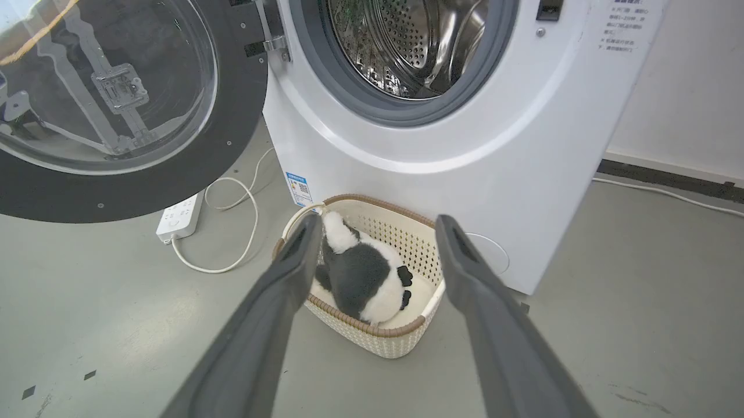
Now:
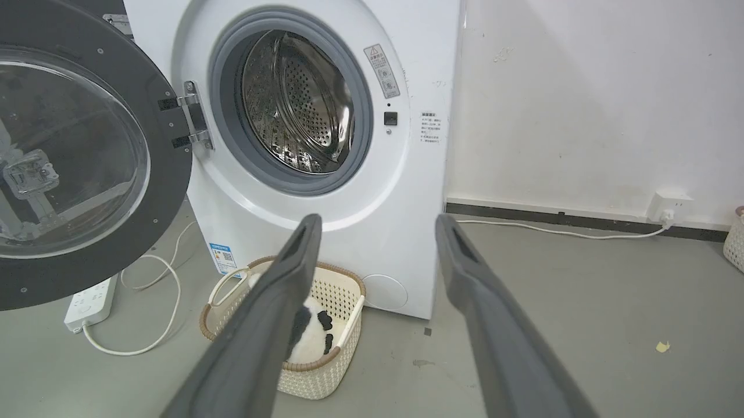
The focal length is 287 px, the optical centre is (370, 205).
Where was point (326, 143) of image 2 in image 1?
[420, 64]
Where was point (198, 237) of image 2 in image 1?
[275, 164]
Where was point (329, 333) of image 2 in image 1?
[407, 290]
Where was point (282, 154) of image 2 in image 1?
[368, 75]
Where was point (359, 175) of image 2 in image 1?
[477, 100]
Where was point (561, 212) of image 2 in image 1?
[729, 183]
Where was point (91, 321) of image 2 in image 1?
[179, 235]
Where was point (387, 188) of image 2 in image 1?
[518, 123]
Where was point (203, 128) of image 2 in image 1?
[280, 32]
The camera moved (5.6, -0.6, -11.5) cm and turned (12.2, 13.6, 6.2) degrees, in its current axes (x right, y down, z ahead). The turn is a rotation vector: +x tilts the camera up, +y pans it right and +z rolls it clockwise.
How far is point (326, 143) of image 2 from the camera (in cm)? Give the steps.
Match in image 1: (420, 64)
Lens distortion: small
Without the rotation = (420, 64) rotated by (-12.2, -13.6, -6.2) degrees = (339, 134)
Shift in x = 339 - 326 = 13 px
Pixels from centre = 339 - 370 = -31 px
Depth = (focal length · move right - pixels from centre · move ahead) / shift = (287 · 5.6 - (-31) · (-11.5)) / 13 = (1607.2 - 356.5) / 13 = 1250.7 / 13 = 96.2 cm
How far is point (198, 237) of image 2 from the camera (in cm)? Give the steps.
Match in image 1: (275, 164)
Lens distortion: small
Without the rotation = (275, 164) rotated by (-12.2, -13.6, -6.2) degrees = (191, 240)
Shift in x = 191 - 198 = -7 px, too small to triangulate
Depth ≈ 105.6 cm
